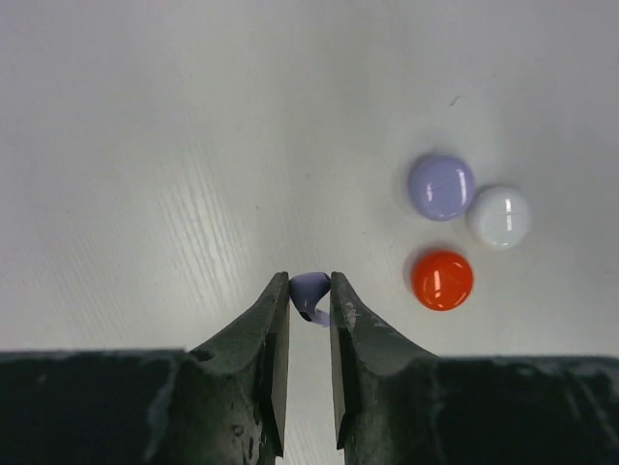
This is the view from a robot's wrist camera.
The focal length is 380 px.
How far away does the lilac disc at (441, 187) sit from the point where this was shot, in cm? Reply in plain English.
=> Relative to the camera, the lilac disc at (441, 187) sits at a depth of 27.4 centimetres.
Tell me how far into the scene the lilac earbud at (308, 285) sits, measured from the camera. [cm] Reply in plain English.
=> Seen from the camera, the lilac earbud at (308, 285) lies at a depth of 14.0 centimetres.
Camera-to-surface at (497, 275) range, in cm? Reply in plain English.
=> The z-distance from the camera to the surface at (497, 275) is 31.6 centimetres.
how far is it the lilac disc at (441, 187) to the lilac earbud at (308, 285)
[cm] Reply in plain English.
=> The Euclidean distance from the lilac disc at (441, 187) to the lilac earbud at (308, 285) measures 17.2 centimetres.
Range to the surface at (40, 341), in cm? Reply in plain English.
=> Looking through the camera, the surface at (40, 341) is about 28.2 centimetres away.
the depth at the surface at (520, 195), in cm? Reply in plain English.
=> The range from the camera to the surface at (520, 195) is 29.6 centimetres.
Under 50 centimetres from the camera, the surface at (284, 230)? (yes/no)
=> yes
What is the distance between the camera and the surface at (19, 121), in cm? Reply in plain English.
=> Along the camera's viewing axis, the surface at (19, 121) is 24.9 centimetres out.
